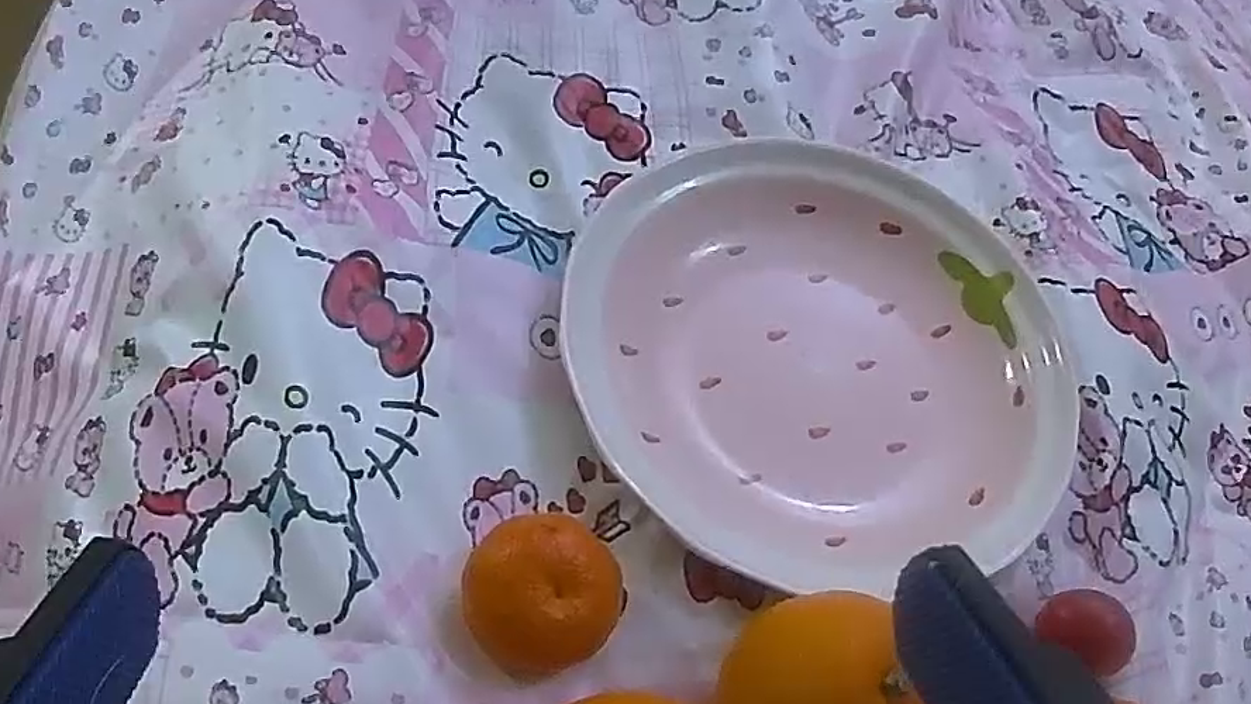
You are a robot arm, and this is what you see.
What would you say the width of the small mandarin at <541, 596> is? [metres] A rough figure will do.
~0.05 metres

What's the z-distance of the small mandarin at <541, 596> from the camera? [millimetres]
~219 millimetres

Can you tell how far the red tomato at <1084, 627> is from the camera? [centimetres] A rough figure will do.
~22 centimetres

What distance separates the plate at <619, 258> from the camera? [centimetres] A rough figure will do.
~32 centimetres

